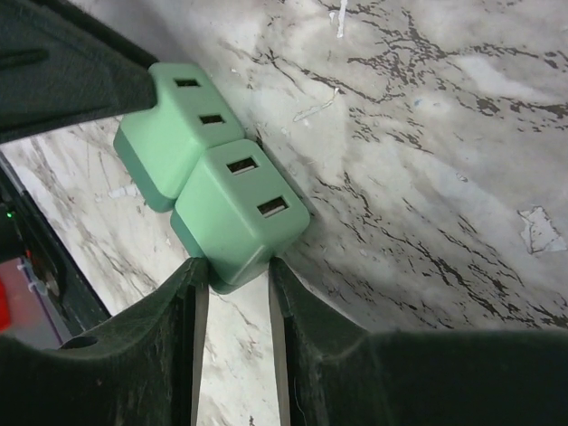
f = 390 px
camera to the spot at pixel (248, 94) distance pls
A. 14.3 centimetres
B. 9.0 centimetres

A. 14.3 centimetres

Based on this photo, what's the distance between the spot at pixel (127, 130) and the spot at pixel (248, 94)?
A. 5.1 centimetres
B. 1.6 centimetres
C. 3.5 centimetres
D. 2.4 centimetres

A. 5.1 centimetres

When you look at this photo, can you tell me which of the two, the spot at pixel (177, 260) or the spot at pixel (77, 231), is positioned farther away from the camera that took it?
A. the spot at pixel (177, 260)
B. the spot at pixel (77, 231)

B. the spot at pixel (77, 231)

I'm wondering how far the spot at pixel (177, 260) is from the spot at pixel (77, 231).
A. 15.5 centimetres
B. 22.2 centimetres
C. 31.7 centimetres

A. 15.5 centimetres

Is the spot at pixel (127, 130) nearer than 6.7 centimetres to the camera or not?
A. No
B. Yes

A. No

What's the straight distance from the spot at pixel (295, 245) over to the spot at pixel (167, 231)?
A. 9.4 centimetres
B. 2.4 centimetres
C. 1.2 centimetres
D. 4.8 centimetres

A. 9.4 centimetres

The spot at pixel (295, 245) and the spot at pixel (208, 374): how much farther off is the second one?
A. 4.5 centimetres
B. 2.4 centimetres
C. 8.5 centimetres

C. 8.5 centimetres

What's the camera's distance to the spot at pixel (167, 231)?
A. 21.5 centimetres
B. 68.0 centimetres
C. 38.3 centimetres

A. 21.5 centimetres

